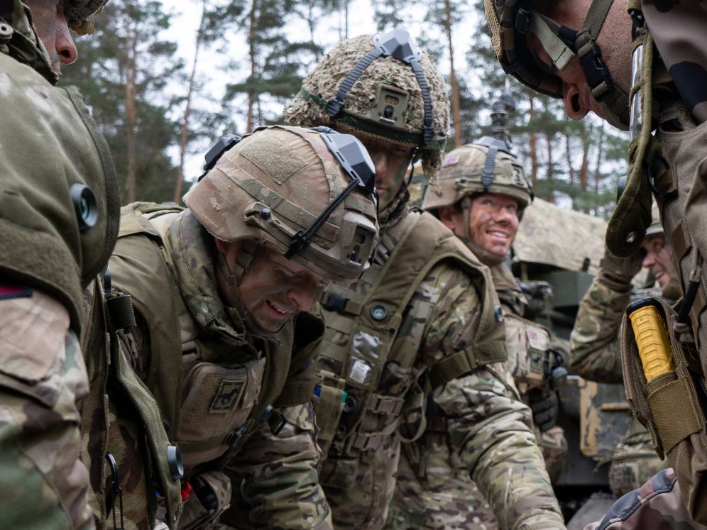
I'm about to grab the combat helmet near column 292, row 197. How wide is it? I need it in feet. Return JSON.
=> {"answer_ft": 0.8}
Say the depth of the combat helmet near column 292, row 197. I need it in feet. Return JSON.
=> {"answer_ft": 7.5}
